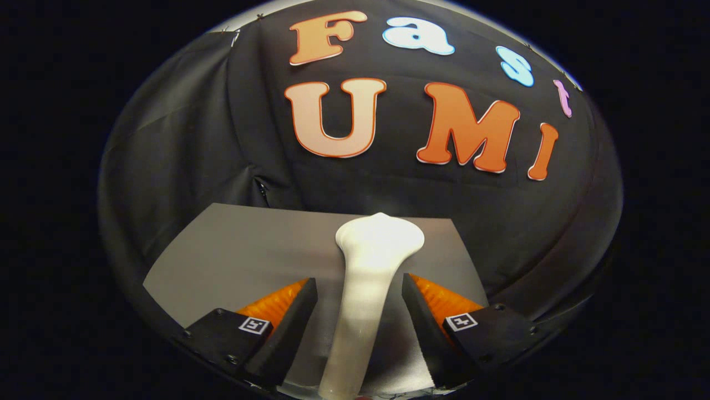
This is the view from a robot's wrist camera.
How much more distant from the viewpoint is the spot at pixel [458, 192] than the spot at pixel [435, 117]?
About 7.9 inches further away.
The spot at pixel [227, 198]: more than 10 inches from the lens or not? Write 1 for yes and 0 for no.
1
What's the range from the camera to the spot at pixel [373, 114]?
Roughly 20.3 inches.
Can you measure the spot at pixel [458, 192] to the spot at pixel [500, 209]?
12.2 inches
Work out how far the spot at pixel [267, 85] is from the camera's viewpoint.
It's 17.2 inches away.
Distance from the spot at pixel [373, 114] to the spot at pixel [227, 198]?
Around 25.2 inches.
